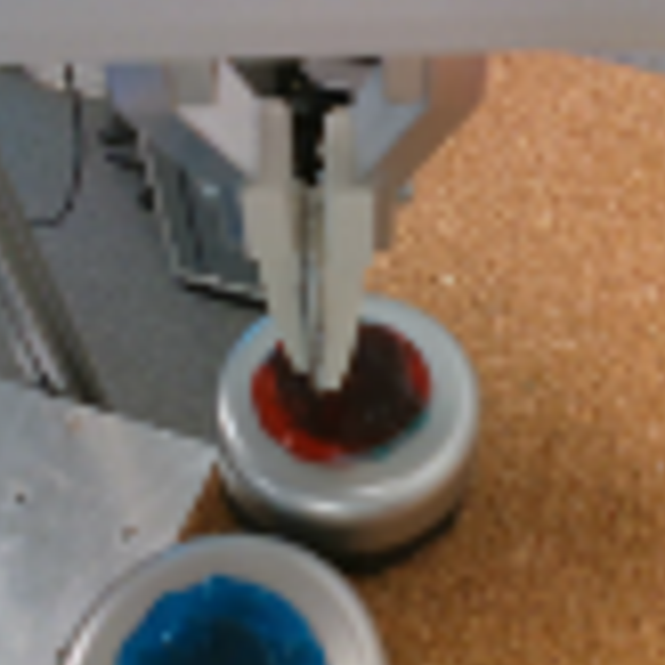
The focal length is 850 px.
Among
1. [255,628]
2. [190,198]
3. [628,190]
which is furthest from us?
[190,198]

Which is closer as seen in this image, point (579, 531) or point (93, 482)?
point (579, 531)

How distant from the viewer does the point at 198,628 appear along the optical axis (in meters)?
0.169

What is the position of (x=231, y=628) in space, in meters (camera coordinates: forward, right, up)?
(0.169, -0.020, -0.058)

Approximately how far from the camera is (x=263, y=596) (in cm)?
17.1

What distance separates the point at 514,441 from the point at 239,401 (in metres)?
0.083

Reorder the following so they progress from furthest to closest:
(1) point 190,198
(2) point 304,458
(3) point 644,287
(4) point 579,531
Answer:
(1) point 190,198 > (3) point 644,287 > (4) point 579,531 > (2) point 304,458

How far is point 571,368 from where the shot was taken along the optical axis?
10.09 inches

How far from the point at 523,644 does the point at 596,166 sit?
0.584 ft

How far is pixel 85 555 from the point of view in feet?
2.270

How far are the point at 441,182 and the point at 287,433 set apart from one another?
14.3 cm

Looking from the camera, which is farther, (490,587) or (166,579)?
(490,587)

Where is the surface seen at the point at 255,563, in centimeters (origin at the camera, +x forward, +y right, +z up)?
(18.0, -1.6, -4.9)

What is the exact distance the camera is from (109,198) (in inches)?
82.37

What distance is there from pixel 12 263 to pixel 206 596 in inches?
21.11

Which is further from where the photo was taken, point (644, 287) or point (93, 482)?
point (93, 482)

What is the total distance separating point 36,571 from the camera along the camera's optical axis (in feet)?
2.243

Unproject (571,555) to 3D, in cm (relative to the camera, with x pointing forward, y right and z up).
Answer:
(22.1, 6.2, -5.8)

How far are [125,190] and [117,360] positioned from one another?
514 mm

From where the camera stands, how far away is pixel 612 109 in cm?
33.0

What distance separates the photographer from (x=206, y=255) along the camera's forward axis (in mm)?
1752

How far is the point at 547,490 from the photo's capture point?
9.14 inches

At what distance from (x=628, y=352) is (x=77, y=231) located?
192.4cm
